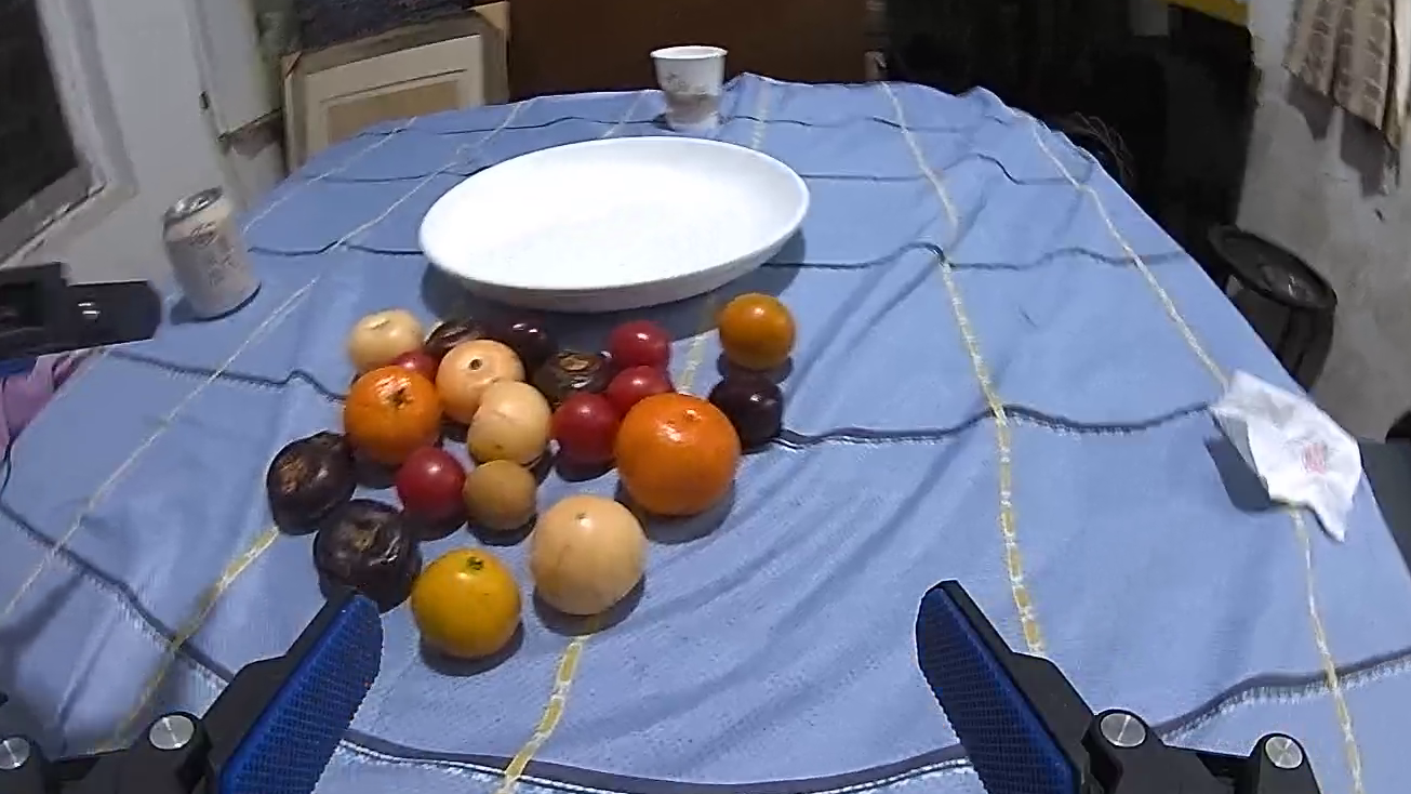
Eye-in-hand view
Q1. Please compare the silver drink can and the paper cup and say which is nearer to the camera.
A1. The silver drink can

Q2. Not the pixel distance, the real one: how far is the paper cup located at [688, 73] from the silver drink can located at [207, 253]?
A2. 0.470 meters

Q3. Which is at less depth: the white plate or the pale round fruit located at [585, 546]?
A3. The pale round fruit

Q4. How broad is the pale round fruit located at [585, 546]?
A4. 0.037 meters

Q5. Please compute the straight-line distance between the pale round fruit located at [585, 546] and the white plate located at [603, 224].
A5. 0.304 meters

